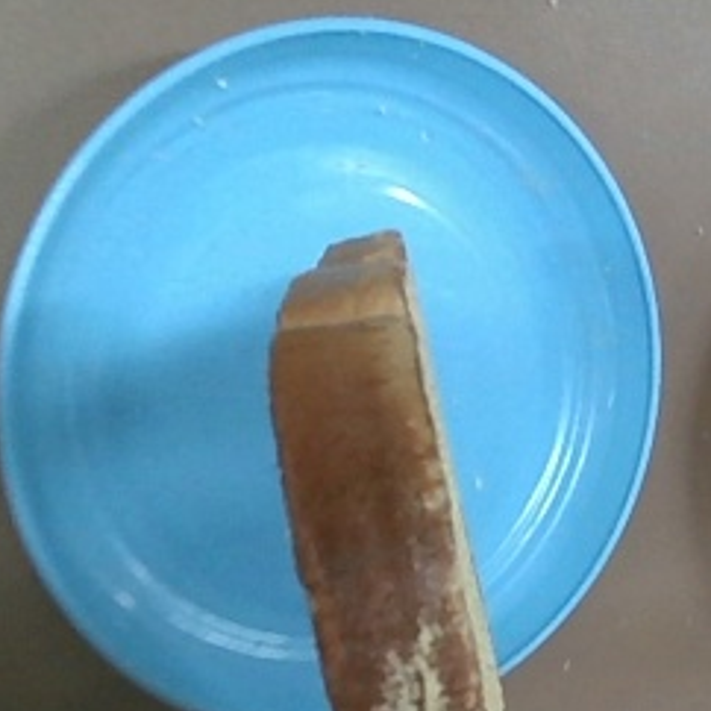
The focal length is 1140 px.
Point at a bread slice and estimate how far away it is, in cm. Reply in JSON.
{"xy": [383, 556], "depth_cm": 11.5}
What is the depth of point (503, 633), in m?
0.374
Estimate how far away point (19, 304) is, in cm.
26.8
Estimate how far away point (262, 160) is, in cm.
31.0
